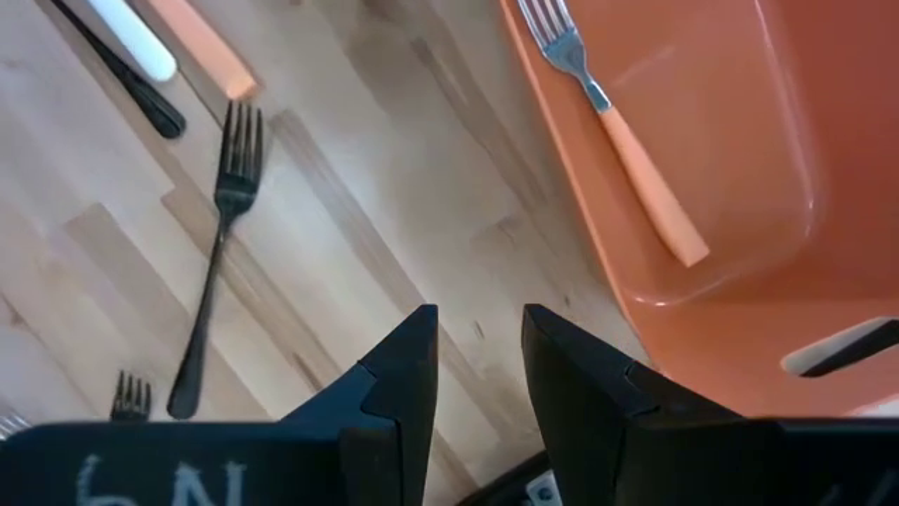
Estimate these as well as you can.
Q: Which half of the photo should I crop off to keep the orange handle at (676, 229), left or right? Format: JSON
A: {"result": "left"}
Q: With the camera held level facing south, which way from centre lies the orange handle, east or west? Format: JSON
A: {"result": "west"}
